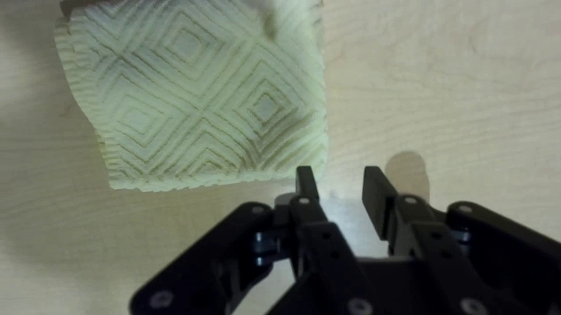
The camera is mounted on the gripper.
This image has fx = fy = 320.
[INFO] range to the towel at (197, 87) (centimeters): 26.8
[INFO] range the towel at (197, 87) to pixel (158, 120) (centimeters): 4.6
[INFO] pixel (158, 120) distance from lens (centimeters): 27.8
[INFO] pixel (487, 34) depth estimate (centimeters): 28.7
